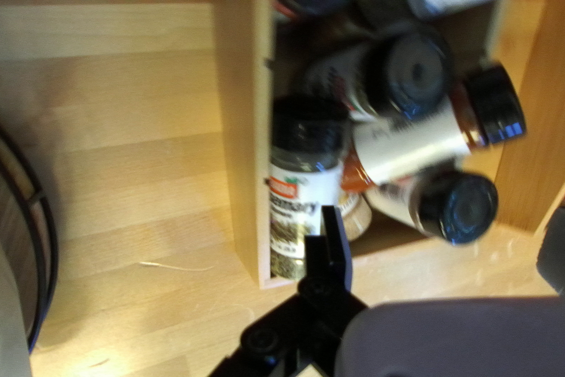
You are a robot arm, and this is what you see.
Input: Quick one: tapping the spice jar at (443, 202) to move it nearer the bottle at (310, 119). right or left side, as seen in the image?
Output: right
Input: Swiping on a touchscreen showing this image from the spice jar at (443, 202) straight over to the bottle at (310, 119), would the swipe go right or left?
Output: left
